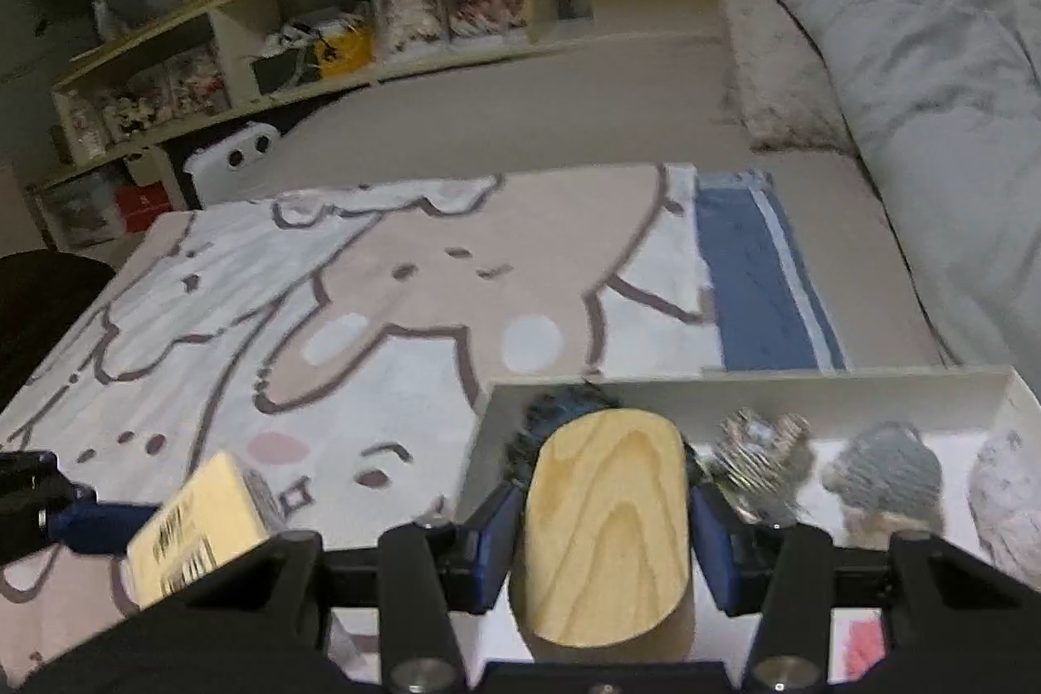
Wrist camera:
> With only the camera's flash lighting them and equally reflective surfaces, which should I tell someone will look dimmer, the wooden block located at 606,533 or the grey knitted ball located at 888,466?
The grey knitted ball.
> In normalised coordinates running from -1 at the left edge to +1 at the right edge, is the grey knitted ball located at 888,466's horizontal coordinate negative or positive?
Positive.
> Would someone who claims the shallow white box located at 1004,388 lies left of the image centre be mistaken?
Yes.
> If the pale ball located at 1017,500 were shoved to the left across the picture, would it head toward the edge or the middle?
The middle.
